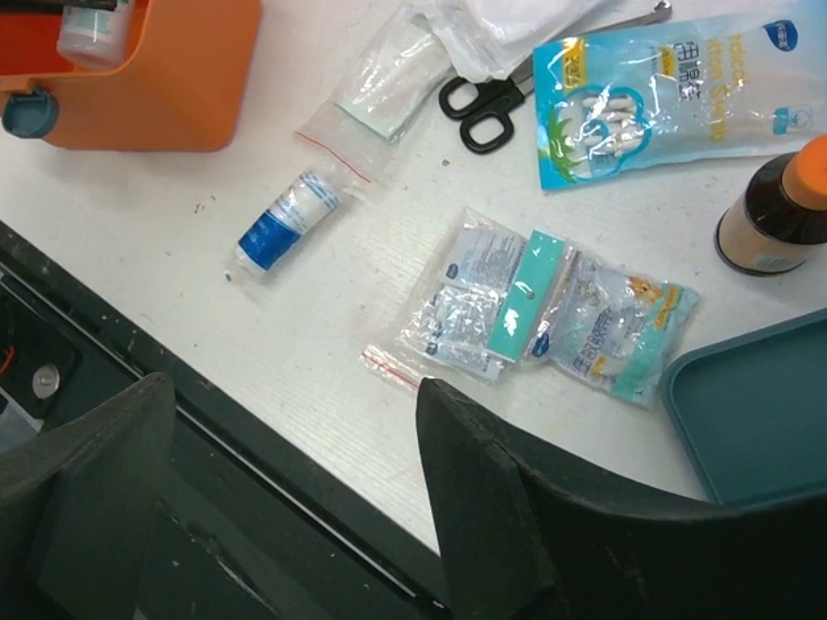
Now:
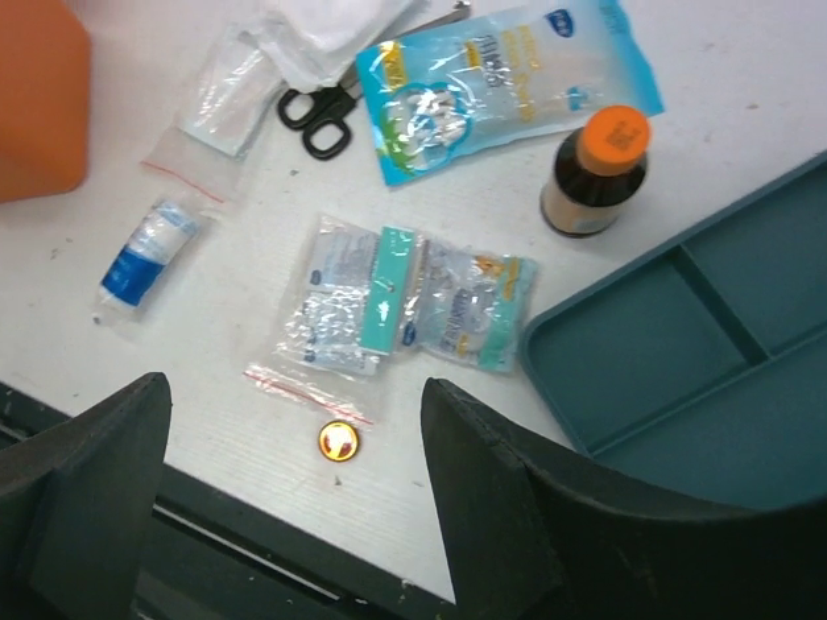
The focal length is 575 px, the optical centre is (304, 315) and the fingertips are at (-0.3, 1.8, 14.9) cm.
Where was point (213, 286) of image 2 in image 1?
[344, 263]
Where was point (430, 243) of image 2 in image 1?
[581, 255]
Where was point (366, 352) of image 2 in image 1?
[491, 356]
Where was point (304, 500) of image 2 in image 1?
[398, 491]
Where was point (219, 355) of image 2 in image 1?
[339, 332]
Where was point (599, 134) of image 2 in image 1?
[817, 161]
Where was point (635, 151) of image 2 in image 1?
out of view
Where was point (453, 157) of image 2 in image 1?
[622, 169]
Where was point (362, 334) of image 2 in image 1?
[490, 336]
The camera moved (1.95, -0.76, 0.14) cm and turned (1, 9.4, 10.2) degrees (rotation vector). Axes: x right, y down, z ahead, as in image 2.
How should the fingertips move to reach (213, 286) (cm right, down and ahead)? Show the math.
Match in image 1: (344, 263)
Lens distortion: small
Corrected for the turn = (344, 263) rotated by (-1, -9.4, -10.2) degrees = (241, 275)
Disparity in x = 241 - 213 = 28 px
Pixels from centre = 241 - 304 = -63 px
Depth = (focal length * move right - pixels from centre * move ahead) / disparity = (575 * 1.95 - (-63) * 0.14) / 28 = (1121.25 - (-8.82)) / 28 = 1130.07 / 28 = 40.4 cm
Right of the camera = (x - centre x) * depth / focal length = (213 - 304) * 40.4 / 575 = -6.4 cm
Down from the camera = (y - centre y) * depth / focal length = (286 - 315) * 40.4 / 575 = -2.0 cm
Offset = (right, down, depth) - fingertips = (-6.4, -2.0, 40.4) - (-0.3, 1.8, 14.9) = (-6.1, -3.8, 25.5) cm
Between the fingers? no
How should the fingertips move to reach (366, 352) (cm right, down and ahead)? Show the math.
Match in image 1: (491, 356)
Lens distortion: small
Corrected for the turn = (491, 356) rotated by (-1, -9.4, -10.2) degrees = (397, 340)
Disparity in x = 397 - 366 = 31 px
Pixels from centre = 397 - 304 = 93 px
Depth = (focal length * move right - pixels from centre * move ahead) / disparity = (575 * 1.95 - 93 * 0.14) / 31 = (1121.25 - 13.02) / 31 = 1108.23 / 31 = 35.7 cm
Right of the camera = (x - centre x) * depth / focal length = (366 - 304) * 35.7 / 575 = 3.8 cm
Down from the camera = (y - centre y) * depth / focal length = (352 - 315) * 35.7 / 575 = 2.3 cm
Offset = (right, down, depth) - fingertips = (3.8, 2.3, 35.7) - (-0.3, 1.8, 14.9) = (4.1, 0.5, 20.8) cm
Between the fingers? no
